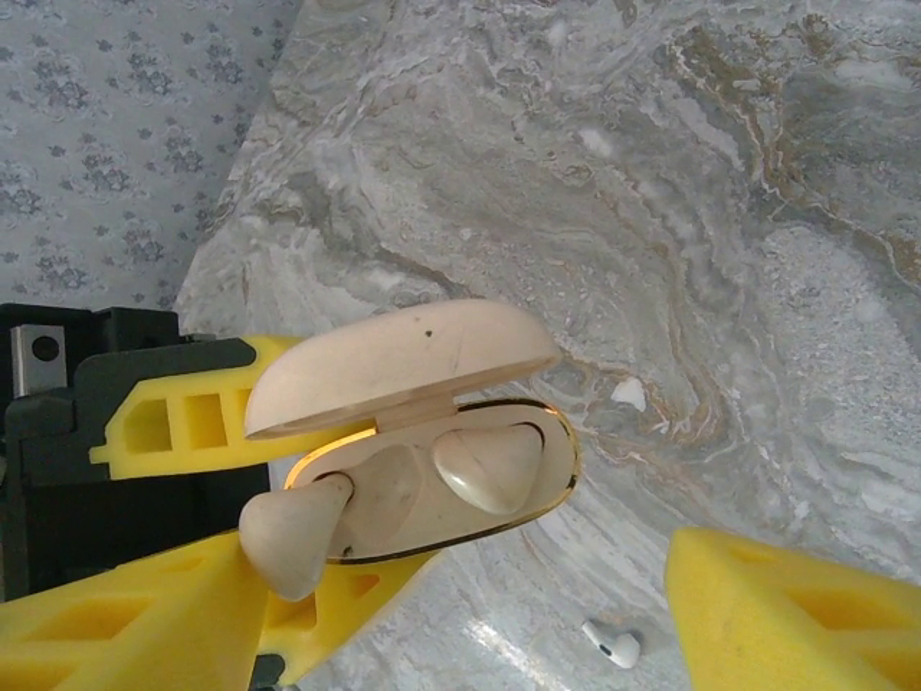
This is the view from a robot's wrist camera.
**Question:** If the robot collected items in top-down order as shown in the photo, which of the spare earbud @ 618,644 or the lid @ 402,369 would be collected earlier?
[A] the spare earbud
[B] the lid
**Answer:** B

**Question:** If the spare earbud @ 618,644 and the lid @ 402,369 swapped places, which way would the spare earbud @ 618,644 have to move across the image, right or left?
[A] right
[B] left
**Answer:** B

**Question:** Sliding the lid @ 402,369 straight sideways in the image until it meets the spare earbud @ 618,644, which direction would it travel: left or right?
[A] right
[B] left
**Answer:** A

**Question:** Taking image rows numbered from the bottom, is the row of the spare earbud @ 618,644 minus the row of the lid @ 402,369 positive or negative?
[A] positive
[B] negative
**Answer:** B

